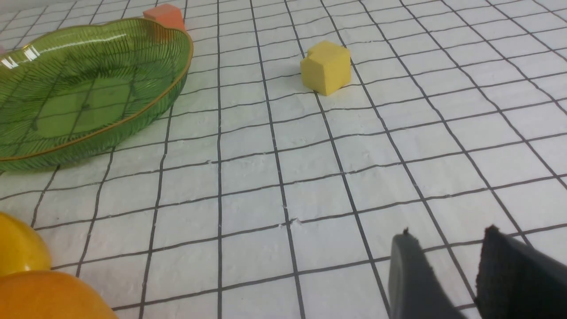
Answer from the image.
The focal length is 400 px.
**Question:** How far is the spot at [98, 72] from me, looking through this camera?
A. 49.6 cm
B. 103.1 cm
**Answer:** A. 49.6 cm

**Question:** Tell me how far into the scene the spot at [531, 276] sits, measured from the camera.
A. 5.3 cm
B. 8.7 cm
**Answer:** B. 8.7 cm

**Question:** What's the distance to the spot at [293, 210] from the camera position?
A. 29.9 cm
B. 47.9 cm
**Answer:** A. 29.9 cm

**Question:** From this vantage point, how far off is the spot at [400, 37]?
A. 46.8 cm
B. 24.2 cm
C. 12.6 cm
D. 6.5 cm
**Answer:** A. 46.8 cm

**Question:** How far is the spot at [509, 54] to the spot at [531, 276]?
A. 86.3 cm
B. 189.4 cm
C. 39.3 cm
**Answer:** C. 39.3 cm

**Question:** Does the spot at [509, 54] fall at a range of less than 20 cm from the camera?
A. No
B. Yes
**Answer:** A. No

